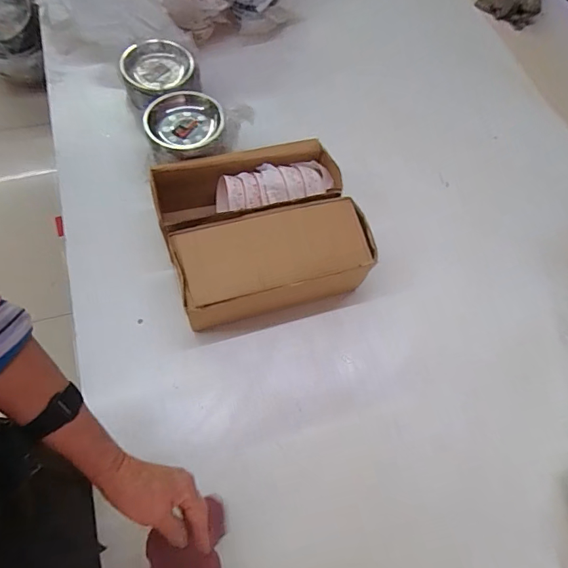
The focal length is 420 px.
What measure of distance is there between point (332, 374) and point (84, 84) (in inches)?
38.87

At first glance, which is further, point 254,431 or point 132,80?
point 132,80

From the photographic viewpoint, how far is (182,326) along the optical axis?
30.58 inches

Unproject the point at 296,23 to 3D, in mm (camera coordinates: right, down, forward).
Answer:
(31, -710, 1160)

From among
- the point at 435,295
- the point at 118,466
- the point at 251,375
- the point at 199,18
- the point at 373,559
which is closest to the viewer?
the point at 118,466

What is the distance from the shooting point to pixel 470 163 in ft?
3.455

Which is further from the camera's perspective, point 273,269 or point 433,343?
point 433,343

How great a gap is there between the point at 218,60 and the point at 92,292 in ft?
2.282

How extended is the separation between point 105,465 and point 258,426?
1.164ft

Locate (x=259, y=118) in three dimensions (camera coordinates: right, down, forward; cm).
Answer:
(-6.8, -44.7, 114.2)

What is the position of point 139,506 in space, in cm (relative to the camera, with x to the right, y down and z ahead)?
(-14.5, 22.2, 41.6)

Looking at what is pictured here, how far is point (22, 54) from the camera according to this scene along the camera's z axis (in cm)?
151.2

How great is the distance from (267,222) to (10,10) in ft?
5.238

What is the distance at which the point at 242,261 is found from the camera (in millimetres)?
701

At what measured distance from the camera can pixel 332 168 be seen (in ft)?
2.682

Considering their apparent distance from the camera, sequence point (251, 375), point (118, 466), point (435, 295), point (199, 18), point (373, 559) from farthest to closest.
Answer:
1. point (199, 18)
2. point (435, 295)
3. point (251, 375)
4. point (373, 559)
5. point (118, 466)

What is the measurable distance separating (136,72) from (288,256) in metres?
0.569

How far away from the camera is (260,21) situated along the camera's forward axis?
3.688 feet

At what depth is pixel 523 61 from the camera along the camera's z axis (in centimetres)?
130.4

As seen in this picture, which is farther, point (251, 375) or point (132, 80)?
point (132, 80)

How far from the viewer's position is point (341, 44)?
115.8 cm

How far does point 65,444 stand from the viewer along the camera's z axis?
39.9cm

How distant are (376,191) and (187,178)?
535mm
